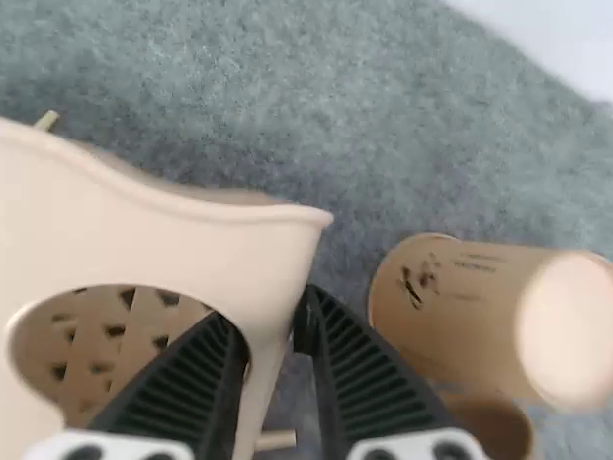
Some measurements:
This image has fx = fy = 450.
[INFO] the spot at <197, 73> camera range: 207 mm
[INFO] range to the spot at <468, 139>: 246 mm
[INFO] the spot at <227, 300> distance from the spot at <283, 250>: 20 mm
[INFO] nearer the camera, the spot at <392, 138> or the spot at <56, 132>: The spot at <56, 132>
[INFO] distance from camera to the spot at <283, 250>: 122 mm
